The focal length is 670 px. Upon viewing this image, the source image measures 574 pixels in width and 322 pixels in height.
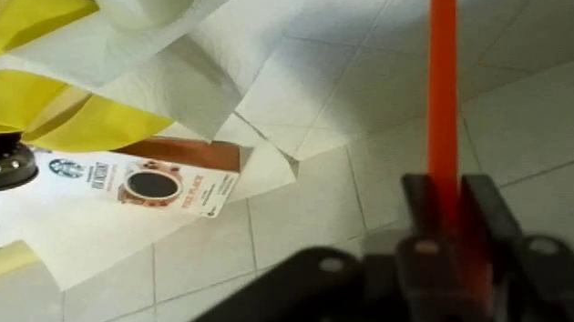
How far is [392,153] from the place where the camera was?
599 mm

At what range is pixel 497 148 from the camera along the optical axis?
0.554 metres

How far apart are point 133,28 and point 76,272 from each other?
0.385 metres

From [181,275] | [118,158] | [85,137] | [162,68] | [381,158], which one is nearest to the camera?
[162,68]

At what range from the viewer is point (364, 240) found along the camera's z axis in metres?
0.561

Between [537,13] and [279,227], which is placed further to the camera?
[279,227]

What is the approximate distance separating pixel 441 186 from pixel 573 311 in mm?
66

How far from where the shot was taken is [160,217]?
0.651 metres

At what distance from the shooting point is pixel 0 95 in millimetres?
446

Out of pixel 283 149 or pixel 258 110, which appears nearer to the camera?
pixel 258 110

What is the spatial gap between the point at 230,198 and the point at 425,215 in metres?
0.519

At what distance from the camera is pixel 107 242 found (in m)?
0.677

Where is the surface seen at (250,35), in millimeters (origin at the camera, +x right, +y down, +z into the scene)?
(-26, -89, 477)

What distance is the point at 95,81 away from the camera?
382 mm

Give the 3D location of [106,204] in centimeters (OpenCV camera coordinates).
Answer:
(-16.7, 4.0, 62.9)

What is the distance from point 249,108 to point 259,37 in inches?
3.54

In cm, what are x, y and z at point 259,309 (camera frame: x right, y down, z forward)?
(-0.4, 2.4, 10.8)

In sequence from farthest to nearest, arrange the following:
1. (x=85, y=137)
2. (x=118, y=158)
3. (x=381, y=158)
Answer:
(x=381, y=158) > (x=118, y=158) > (x=85, y=137)

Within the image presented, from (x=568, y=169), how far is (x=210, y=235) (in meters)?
0.333

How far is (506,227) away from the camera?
13.6 cm

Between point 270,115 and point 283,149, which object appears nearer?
point 270,115

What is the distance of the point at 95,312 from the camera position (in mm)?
678

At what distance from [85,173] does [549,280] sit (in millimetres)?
515
